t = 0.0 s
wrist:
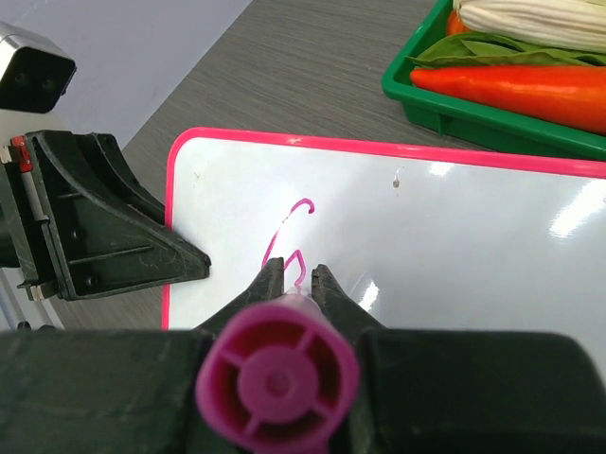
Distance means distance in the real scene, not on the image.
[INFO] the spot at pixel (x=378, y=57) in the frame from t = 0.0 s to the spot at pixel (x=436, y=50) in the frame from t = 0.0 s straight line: 0.118 m
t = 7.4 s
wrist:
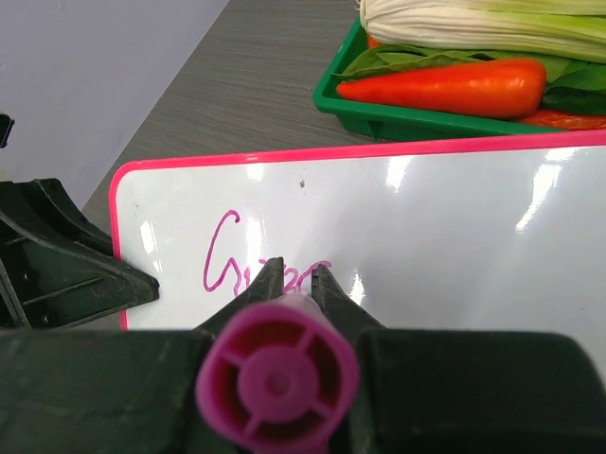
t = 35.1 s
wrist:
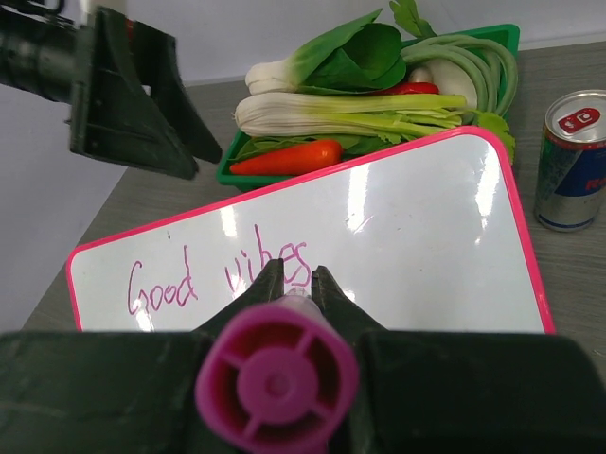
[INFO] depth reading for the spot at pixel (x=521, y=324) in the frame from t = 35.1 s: 0.228 m
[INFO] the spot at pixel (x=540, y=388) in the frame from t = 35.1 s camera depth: 0.031 m
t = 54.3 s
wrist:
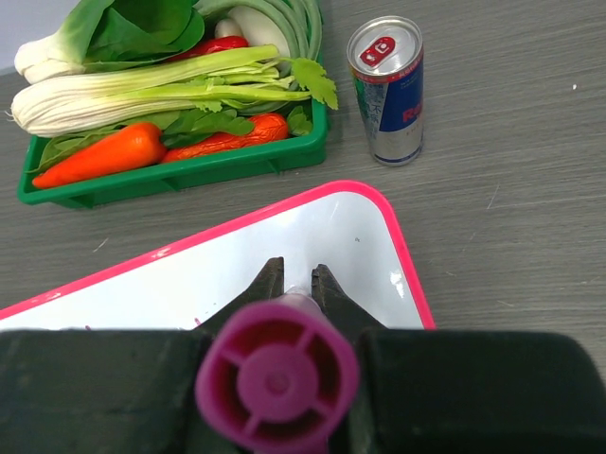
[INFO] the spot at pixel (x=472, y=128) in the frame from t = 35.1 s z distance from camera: 0.244 m
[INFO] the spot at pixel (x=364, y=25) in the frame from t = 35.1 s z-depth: 0.374 m
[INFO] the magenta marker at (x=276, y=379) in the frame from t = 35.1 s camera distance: 0.045 m
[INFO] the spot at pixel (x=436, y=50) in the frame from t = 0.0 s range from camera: 0.331 m
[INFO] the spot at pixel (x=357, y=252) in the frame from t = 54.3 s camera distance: 0.182 m
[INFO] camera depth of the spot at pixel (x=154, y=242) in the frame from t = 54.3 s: 0.421 m
